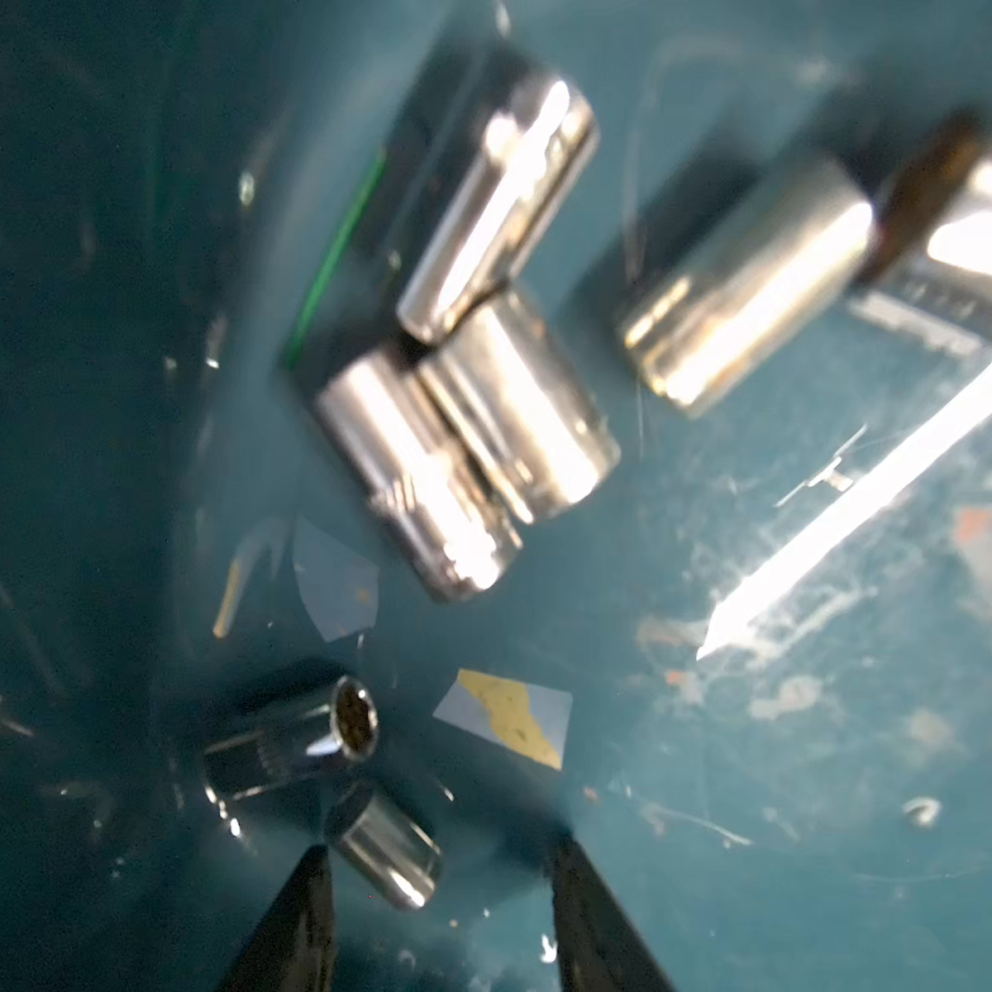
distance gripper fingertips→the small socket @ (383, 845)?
~0.5 in

